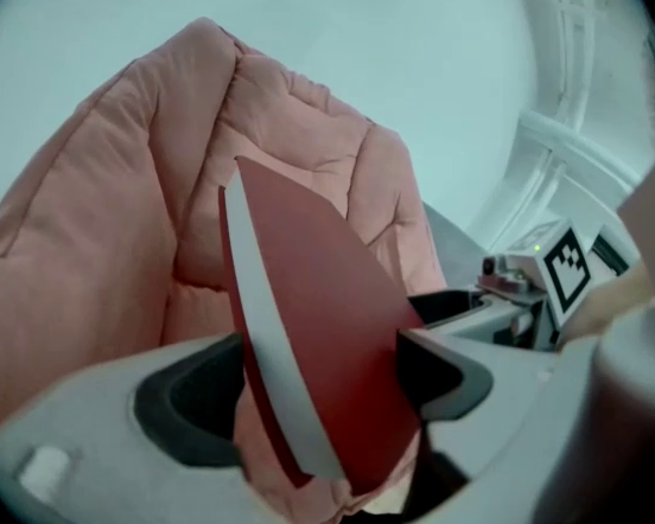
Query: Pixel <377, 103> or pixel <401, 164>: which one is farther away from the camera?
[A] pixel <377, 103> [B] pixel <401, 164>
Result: [A] pixel <377, 103>
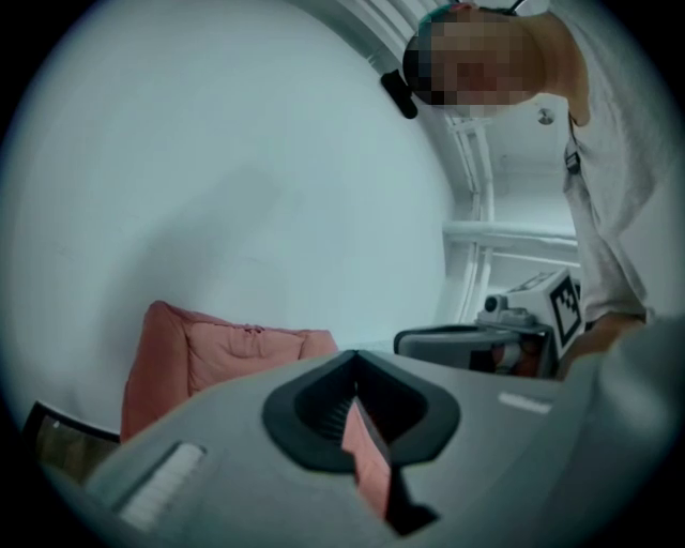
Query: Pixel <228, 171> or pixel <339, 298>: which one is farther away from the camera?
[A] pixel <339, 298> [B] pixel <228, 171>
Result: [A] pixel <339, 298>
